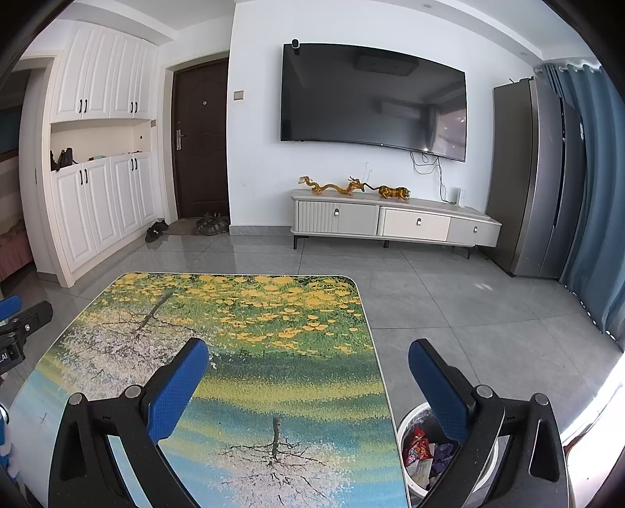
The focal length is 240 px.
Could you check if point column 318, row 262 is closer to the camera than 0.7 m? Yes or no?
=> no
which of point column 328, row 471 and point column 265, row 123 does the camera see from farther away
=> point column 265, row 123
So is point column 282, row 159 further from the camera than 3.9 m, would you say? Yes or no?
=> no
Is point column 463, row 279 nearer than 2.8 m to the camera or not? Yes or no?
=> yes
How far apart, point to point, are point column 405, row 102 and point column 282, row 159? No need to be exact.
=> approximately 1.1 m
